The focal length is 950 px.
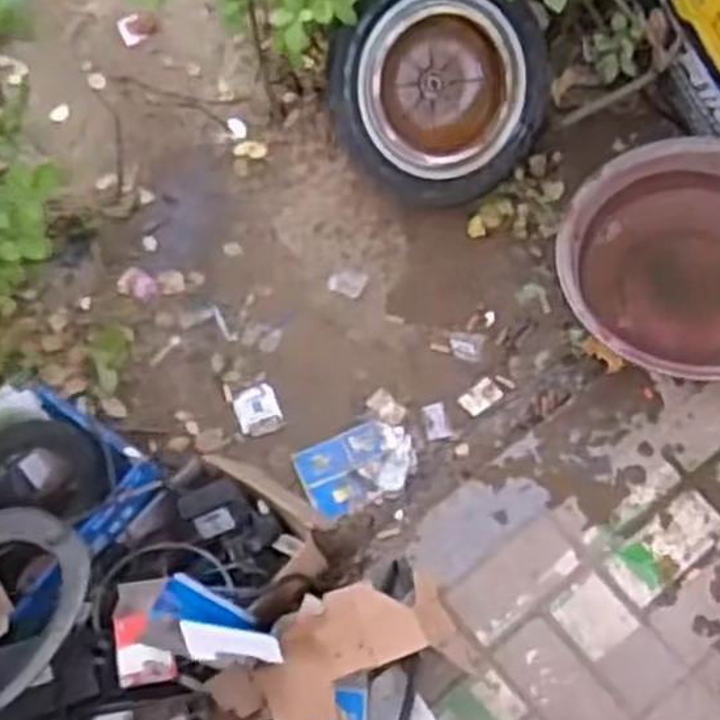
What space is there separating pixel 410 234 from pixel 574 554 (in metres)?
0.558

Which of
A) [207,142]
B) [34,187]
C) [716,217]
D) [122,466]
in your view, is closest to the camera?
[34,187]

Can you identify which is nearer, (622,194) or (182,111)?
(622,194)

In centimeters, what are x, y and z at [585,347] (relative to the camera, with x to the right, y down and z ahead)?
(33.6, -1.8, 139.5)

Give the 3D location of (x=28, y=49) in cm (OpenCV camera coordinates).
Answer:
(-54.5, -51.0, 171.6)

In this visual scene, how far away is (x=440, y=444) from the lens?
138.0cm

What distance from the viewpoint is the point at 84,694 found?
1123mm

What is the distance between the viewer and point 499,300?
146.0 cm

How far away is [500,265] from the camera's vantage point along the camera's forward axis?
1.484 m

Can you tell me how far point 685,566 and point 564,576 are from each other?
0.168 m

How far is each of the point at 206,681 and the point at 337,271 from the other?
0.667 m

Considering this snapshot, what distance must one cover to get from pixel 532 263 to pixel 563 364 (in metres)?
0.171

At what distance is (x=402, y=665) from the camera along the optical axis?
3.971ft

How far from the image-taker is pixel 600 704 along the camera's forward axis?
3.877 feet

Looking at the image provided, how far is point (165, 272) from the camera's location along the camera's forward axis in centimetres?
153.9

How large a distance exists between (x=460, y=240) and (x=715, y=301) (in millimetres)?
400

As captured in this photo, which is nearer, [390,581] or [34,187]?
[34,187]

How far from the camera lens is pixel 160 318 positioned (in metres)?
1.511

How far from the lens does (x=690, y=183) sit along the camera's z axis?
1361 mm

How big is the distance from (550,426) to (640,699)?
1.325 feet

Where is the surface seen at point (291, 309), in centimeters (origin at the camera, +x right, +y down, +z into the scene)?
(-10.2, -7.4, 149.6)

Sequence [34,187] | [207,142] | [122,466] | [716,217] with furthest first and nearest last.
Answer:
[207,142], [716,217], [122,466], [34,187]

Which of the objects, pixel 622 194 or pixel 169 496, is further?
pixel 622 194
